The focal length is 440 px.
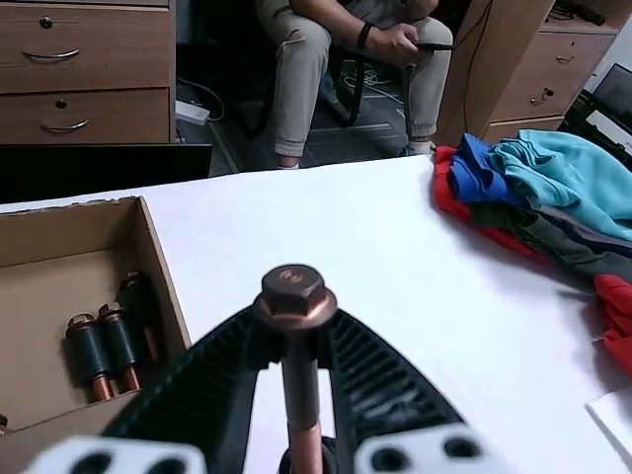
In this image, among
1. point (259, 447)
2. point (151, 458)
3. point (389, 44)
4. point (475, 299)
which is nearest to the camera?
point (151, 458)

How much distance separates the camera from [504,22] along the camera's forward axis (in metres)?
1.670

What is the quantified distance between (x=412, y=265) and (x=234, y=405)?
0.355m

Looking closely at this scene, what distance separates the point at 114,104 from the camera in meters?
1.096

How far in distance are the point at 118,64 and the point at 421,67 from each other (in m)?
0.976

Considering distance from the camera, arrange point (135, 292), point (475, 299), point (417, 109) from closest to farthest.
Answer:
point (135, 292) → point (475, 299) → point (417, 109)

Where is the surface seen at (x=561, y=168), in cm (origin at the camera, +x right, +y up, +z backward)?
(24.2, 6.7, -44.3)

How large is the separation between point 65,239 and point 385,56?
4.003 ft

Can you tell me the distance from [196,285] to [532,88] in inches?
71.59

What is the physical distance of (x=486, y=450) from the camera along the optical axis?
7.5cm

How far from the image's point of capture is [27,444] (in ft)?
0.754

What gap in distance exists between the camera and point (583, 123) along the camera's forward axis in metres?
2.349

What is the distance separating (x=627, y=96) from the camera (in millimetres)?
2128

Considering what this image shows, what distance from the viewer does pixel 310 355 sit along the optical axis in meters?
0.126

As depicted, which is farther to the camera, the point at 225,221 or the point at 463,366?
the point at 225,221

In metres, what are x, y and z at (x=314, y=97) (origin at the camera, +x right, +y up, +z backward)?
(-0.006, 0.430, -1.385)

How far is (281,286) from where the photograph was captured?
120 mm

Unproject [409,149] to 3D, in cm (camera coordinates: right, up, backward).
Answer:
(39.7, 36.8, -190.5)

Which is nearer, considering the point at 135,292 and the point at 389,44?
the point at 135,292

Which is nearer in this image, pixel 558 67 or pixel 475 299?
pixel 475 299

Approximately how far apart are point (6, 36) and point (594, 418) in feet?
3.705

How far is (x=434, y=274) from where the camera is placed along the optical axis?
0.425 m

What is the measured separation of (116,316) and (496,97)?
70.35 inches
